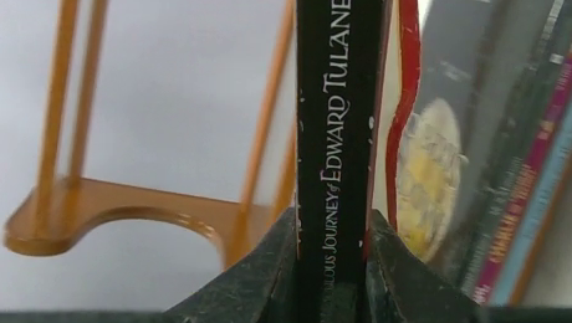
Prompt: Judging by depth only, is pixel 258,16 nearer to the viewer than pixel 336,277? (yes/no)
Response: No

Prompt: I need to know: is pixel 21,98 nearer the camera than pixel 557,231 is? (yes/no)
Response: No

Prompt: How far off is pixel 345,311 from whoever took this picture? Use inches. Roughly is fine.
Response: 4 inches

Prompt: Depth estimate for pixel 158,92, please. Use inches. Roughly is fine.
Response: 28 inches

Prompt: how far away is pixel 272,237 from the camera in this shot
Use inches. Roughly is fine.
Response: 5 inches

